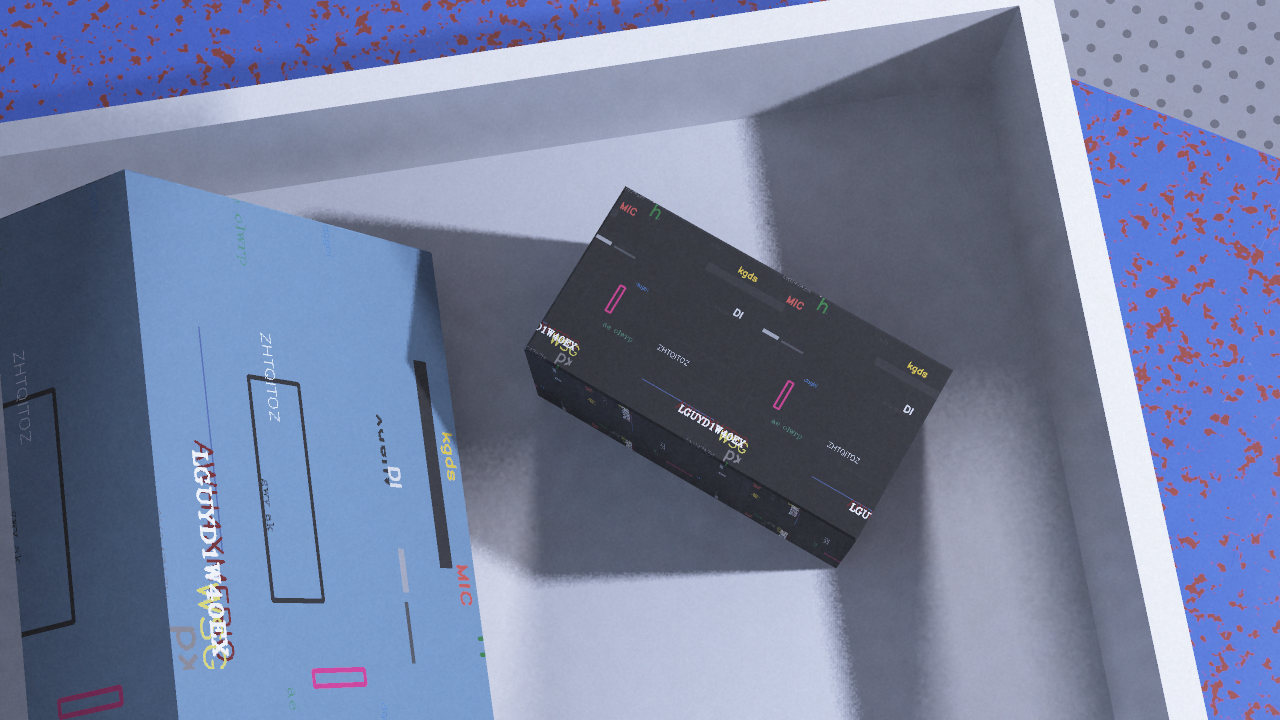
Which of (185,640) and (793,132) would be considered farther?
(793,132)

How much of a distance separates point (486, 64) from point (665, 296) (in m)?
0.101

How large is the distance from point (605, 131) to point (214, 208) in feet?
0.574

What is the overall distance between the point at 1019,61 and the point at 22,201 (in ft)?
1.158

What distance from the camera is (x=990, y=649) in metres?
0.679

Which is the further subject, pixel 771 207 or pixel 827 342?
pixel 771 207

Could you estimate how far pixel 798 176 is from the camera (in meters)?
0.719

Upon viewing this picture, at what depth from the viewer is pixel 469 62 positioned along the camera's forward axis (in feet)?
2.144

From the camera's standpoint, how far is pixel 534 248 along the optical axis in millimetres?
714

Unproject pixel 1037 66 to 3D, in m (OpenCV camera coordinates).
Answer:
(0.133, -0.098, 0.651)

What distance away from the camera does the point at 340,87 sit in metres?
0.652

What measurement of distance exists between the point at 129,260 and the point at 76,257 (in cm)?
2.1

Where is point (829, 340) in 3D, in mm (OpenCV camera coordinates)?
(61, -6, 629)

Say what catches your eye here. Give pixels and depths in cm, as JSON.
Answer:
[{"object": "box", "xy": [733, 376], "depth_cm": 62.6}]

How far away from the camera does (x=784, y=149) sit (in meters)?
0.721

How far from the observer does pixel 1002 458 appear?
27.33 inches

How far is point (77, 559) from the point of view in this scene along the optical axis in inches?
21.68

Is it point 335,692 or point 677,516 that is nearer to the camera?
point 335,692
